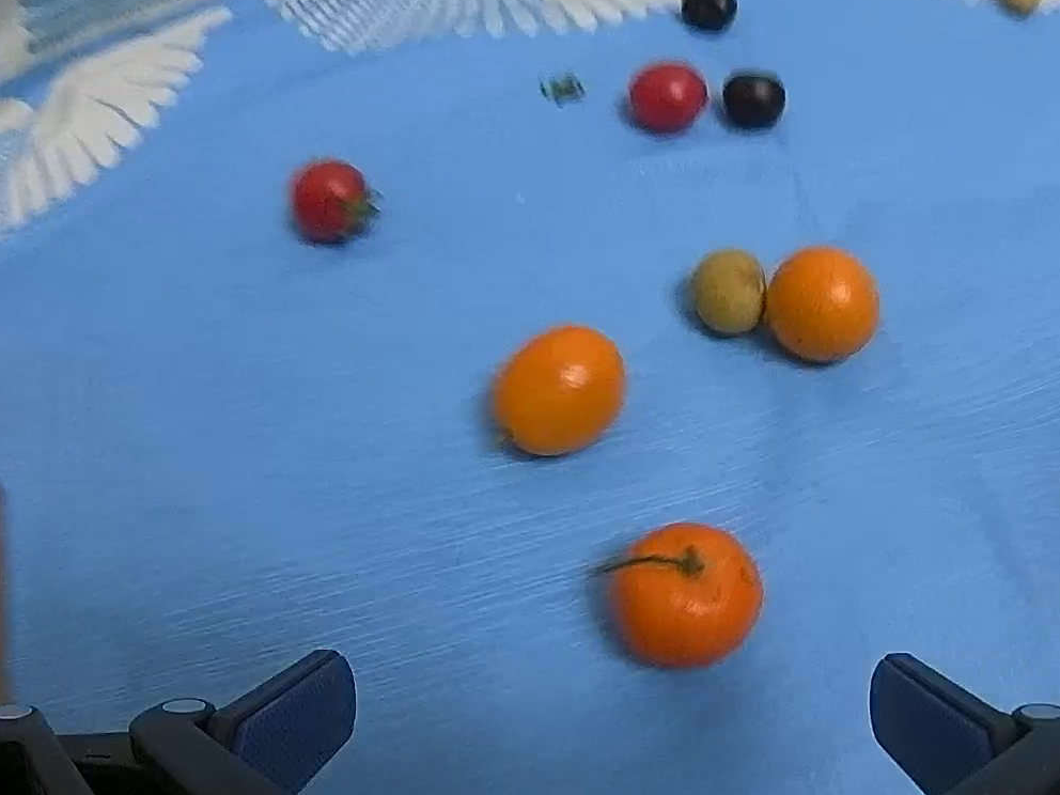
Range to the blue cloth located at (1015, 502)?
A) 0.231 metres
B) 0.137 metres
A
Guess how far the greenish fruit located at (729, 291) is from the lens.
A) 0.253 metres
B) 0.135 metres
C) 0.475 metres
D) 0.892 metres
A
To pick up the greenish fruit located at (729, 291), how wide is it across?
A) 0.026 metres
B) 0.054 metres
A
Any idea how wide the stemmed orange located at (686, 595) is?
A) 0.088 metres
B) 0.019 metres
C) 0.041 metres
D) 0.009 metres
C
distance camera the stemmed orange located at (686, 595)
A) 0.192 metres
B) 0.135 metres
A
